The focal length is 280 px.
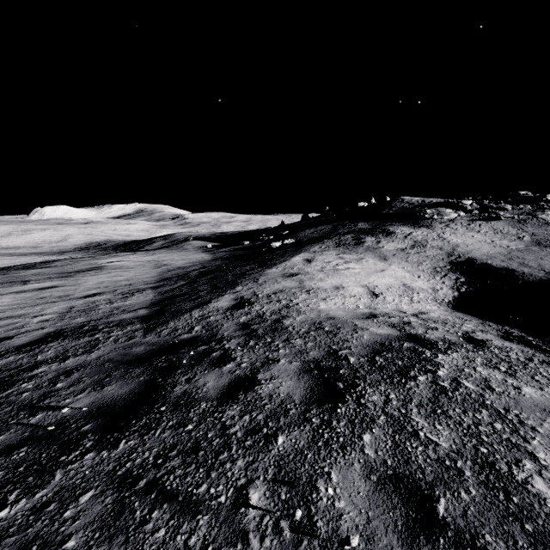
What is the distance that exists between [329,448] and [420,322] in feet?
14.9

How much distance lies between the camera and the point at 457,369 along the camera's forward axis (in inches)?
132

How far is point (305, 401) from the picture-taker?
2896 mm

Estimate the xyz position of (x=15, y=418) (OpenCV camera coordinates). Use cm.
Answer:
(-284, 157, 300)

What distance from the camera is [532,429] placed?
230cm

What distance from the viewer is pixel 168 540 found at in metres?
1.63

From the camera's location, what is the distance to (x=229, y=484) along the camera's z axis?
198 centimetres

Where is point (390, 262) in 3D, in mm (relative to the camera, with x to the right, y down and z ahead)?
(5448, -587, 12961)

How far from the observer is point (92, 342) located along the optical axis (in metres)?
5.27

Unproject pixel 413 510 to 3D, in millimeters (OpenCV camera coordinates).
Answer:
(859, 1459, 1701)

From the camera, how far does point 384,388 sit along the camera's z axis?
3037 mm

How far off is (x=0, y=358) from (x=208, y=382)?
4.12 metres

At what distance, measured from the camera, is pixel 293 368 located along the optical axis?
3656mm

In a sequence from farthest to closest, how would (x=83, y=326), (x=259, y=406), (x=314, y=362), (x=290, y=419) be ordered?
(x=83, y=326), (x=314, y=362), (x=259, y=406), (x=290, y=419)

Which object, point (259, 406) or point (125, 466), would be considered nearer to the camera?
point (125, 466)

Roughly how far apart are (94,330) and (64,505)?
4791mm

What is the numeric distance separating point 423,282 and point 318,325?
7.31 metres

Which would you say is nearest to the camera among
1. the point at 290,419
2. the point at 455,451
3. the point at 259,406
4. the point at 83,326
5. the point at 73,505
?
the point at 73,505

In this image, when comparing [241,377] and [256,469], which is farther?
[241,377]

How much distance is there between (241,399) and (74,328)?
524 centimetres

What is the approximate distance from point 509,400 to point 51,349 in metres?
6.81

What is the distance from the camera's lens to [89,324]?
21.2 ft

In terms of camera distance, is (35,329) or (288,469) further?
(35,329)
